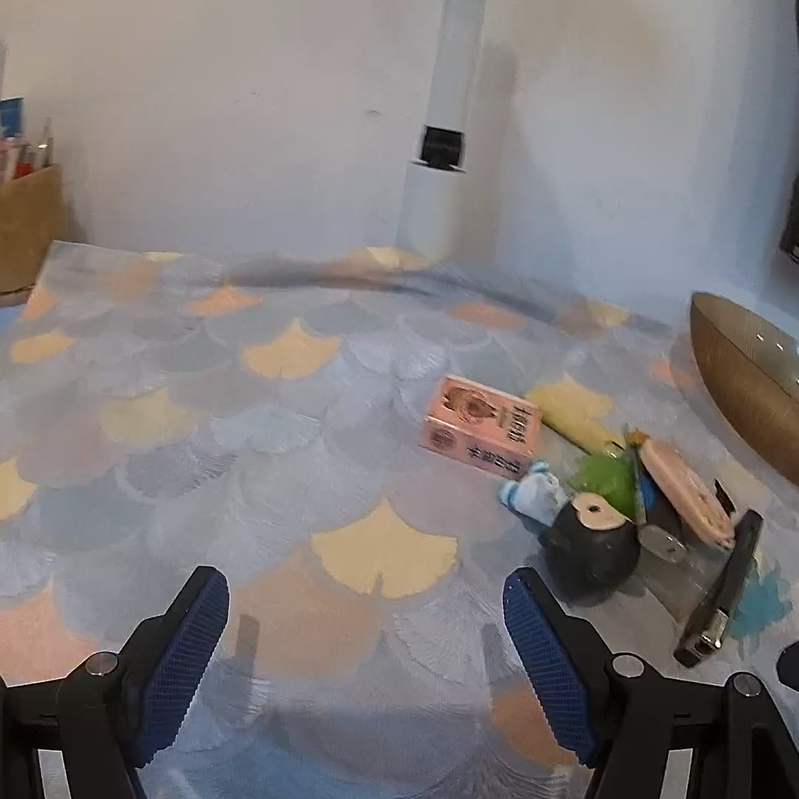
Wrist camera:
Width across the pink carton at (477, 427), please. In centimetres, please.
About 5.5 cm, judging by the image.

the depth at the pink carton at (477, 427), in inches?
Approximately 8.1 in.

